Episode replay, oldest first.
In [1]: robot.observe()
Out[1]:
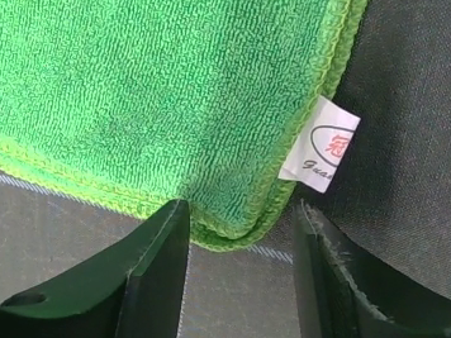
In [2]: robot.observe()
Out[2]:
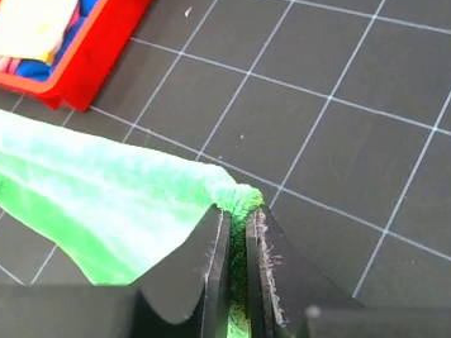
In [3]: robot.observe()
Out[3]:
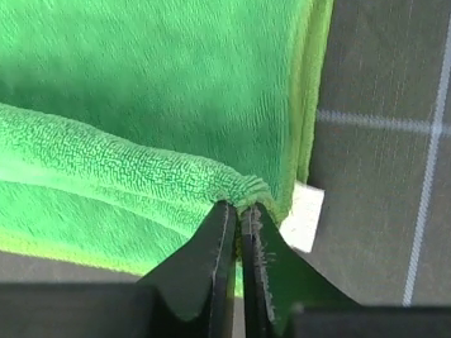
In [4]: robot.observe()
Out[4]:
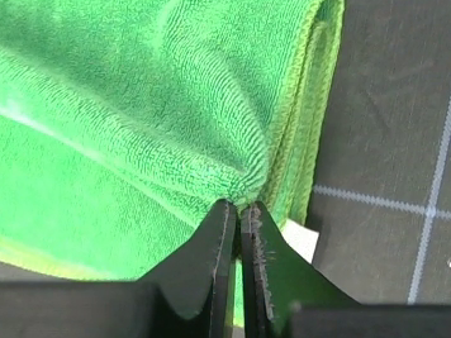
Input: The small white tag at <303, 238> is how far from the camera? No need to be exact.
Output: About 0.21 m
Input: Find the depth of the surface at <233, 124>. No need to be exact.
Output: About 0.16 m
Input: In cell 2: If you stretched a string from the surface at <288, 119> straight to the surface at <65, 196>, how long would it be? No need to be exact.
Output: About 0.34 m
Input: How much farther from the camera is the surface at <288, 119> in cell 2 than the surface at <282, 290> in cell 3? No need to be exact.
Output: 0.43 m
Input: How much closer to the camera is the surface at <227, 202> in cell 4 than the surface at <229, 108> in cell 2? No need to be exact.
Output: 0.41 m
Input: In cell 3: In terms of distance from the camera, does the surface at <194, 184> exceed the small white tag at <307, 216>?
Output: No
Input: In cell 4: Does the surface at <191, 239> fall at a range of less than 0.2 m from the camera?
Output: Yes
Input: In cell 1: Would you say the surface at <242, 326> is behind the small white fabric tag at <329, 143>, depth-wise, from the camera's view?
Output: Yes
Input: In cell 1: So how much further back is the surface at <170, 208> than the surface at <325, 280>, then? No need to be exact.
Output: About 0.03 m
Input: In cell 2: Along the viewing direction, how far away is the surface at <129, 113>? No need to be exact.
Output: About 0.61 m
